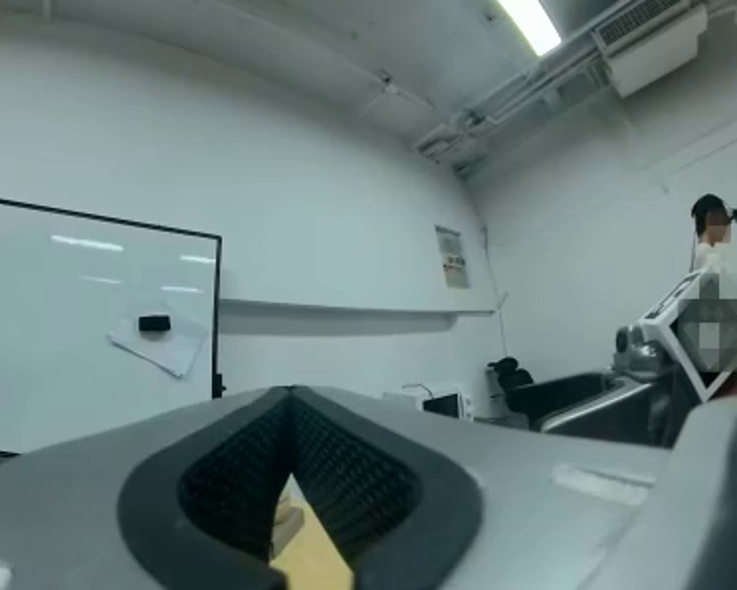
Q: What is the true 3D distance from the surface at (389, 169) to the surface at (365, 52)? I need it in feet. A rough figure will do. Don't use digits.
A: three feet
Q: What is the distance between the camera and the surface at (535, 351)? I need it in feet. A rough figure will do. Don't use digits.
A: nine feet
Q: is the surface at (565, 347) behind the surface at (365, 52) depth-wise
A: yes
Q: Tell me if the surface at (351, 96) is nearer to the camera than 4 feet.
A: no
